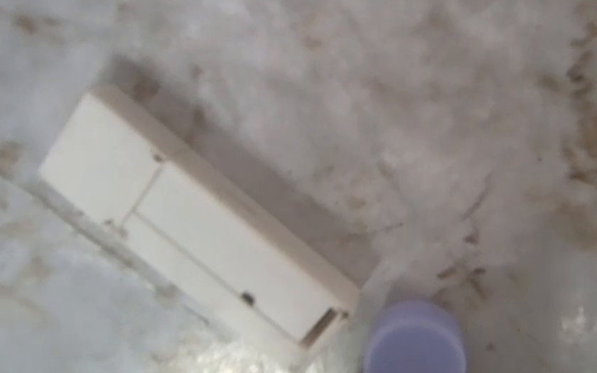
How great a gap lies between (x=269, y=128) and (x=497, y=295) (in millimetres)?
51

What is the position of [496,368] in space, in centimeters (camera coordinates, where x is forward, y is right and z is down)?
(9.0, 3.9, 3.4)

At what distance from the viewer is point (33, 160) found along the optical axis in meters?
0.10

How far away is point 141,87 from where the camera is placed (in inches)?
3.63

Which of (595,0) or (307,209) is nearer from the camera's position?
(595,0)

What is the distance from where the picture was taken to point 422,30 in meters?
0.07

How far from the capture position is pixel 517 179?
7.8 cm

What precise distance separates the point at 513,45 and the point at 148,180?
64 mm

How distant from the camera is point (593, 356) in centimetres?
8.3

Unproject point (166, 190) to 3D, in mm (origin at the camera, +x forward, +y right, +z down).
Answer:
(88, -21, 0)

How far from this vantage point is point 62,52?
9.4cm

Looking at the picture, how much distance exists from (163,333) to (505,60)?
0.08 meters

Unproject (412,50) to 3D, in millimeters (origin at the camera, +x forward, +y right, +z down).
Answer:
(77, 19, -21)

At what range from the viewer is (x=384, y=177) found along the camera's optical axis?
0.278 feet

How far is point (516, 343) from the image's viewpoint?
3.42 inches

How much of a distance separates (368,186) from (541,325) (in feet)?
0.14

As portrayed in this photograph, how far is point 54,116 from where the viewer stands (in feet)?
0.32

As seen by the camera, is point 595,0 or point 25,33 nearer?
point 595,0

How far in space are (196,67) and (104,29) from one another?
0.053ft

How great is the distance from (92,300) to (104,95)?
4.1 centimetres
